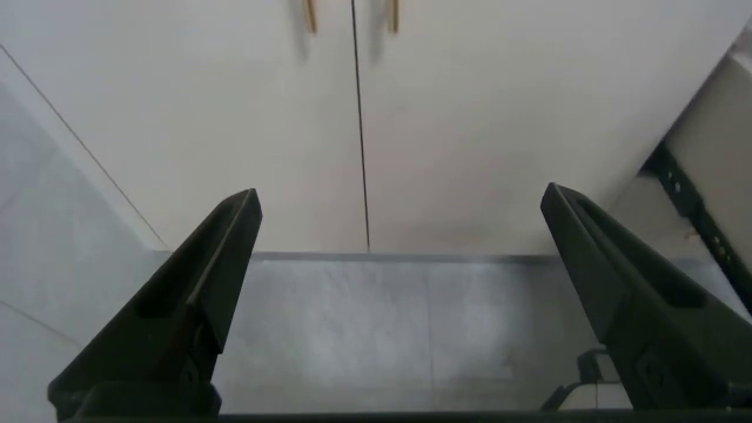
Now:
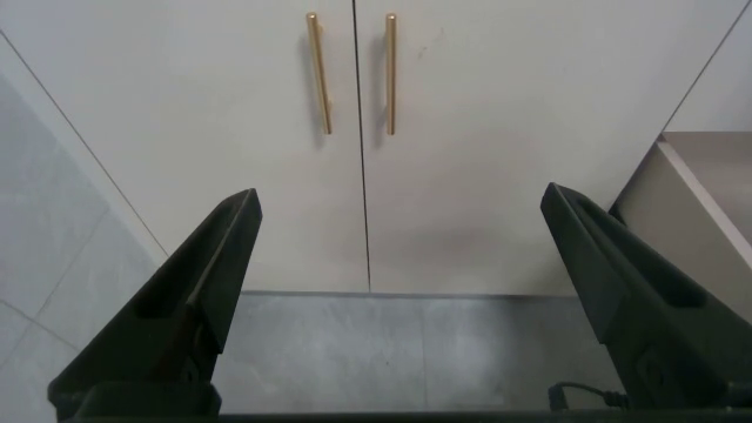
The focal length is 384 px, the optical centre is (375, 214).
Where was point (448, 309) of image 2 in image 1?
[456, 274]
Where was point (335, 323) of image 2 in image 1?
[330, 290]
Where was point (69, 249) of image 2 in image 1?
[7, 190]
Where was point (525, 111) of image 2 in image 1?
[561, 4]
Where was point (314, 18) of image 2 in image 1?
out of view
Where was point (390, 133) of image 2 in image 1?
[391, 35]
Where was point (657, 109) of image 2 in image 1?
out of view
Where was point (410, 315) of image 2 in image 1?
[414, 281]
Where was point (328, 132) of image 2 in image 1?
[313, 33]
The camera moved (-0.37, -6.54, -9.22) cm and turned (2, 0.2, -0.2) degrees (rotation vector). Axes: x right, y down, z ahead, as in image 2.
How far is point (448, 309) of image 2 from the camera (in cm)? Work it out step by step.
Match in image 1: (456, 274)
Lens distortion: small
Without the rotation = (456, 274) rotated by (-2, -0.2, 0.2) degrees = (455, 288)
Shift in y = 288 - 309 = -21 px
Pixels from centre = 288 - 214 = 74 px
Depth = (focal length × move down - pixels from centre × move ahead) / shift = (384 × (-6.54) - 74 × (-9.22)) / (-21) = (-2511.36 - (-682.28)) / (-21) = -1829.08 / (-21) = 87.1 cm
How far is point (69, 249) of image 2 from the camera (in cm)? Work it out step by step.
Match in image 1: (7, 190)
Lens distortion: small
Without the rotation = (7, 190) rotated by (-2, -0.2, 0.2) degrees = (5, 202)
Shift in x = 5 - 69 = -64 px
Pixels from centre = 5 - 375 = -370 px
Depth = (focal length × move right - pixels from centre × move ahead) / shift = (384 × (-0.37) - (-370) × (-9.22)) / (-64) = (-142.08 - 3411.4) / (-64) = -3553.48 / (-64) = 55.5 cm
